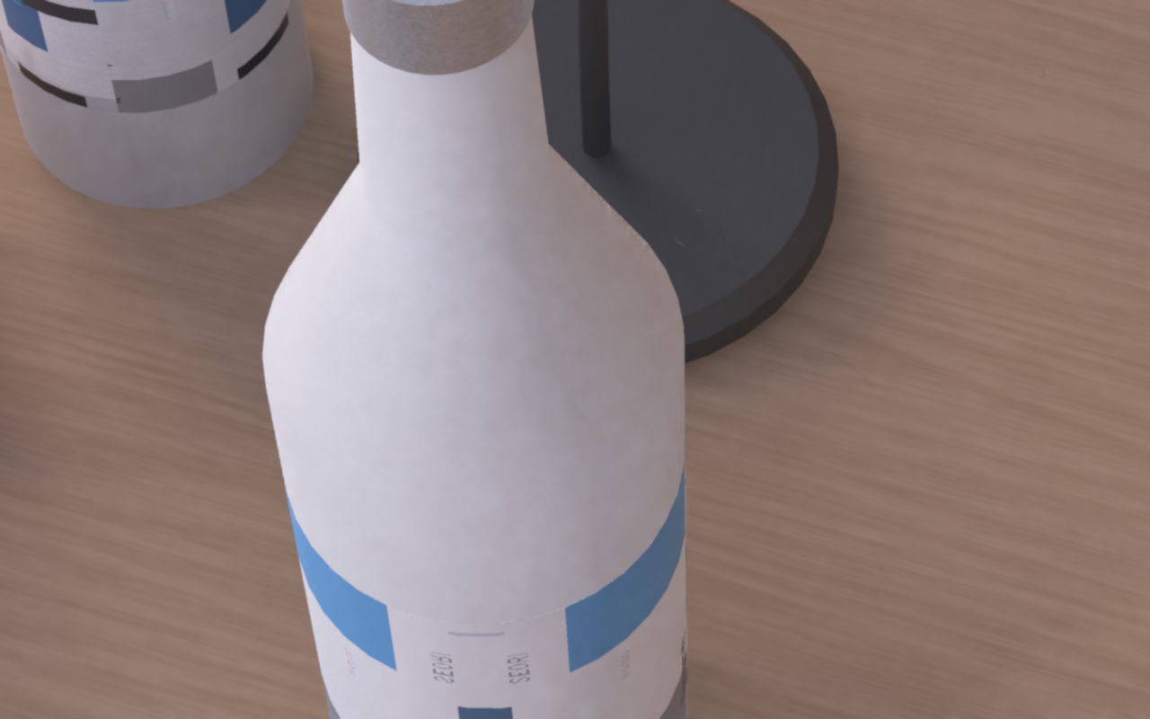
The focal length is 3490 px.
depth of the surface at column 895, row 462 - 82.8 centimeters.
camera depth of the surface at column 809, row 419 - 83.6 centimeters.
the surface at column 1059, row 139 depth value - 87.8 centimeters.
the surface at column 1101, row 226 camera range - 86.4 centimeters.
